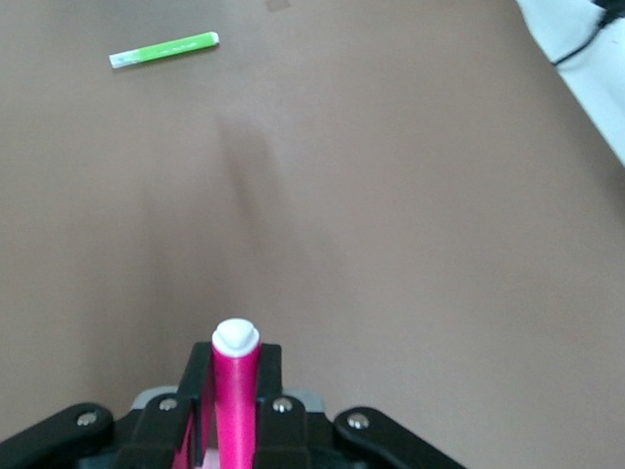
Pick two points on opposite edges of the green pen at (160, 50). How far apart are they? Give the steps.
True size ≈ 13.4 cm
Opposite edges: (110, 62), (218, 37)
Size in the image = sqrt((218 - 110)^2 + (62 - 37)^2) = 111 px
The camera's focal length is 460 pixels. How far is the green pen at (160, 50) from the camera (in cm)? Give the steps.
Distance = focal length * true size / size in the image = 460 * 13.4 / 111 = 55.5 cm
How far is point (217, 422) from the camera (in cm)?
15.8
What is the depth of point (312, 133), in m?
0.491
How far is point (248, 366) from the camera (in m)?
0.142
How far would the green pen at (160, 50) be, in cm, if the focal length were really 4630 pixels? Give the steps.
Distance = focal length * true size / size in the image = 4630 * 13.4 / 111 = 558.9 cm
